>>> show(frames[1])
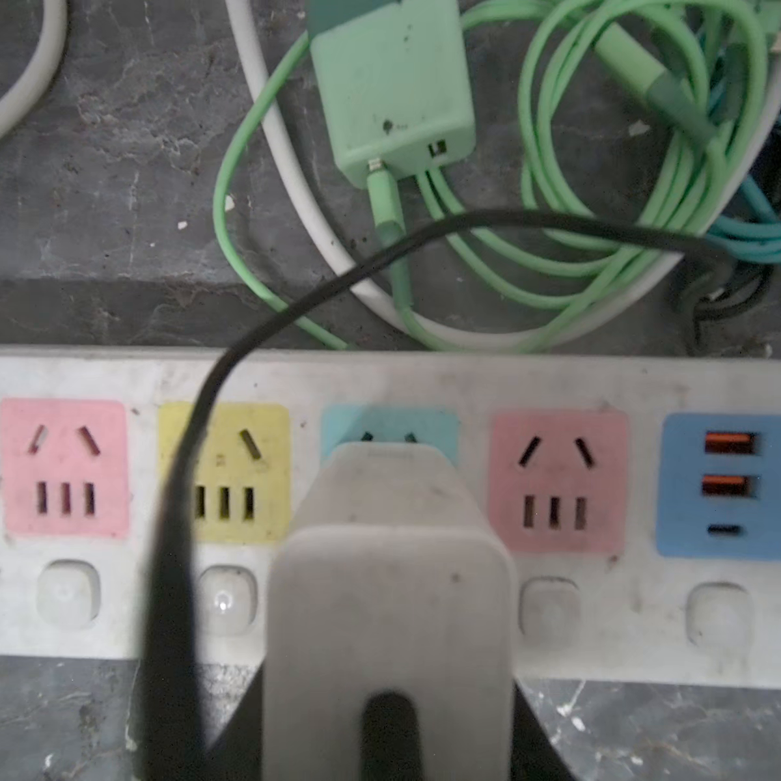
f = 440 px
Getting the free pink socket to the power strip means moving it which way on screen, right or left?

right

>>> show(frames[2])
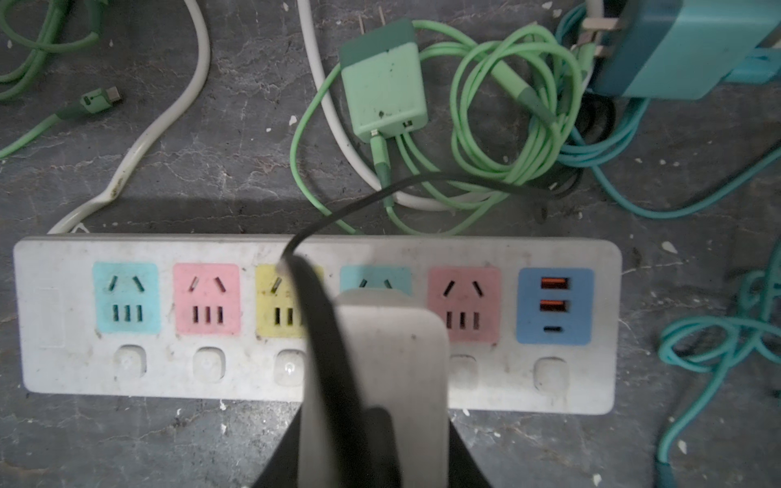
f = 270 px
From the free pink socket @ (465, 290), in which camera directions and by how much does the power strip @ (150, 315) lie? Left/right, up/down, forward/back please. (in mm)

154 millimeters left, 13 millimeters down, 9 millimeters forward

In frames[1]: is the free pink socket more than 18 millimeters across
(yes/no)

yes

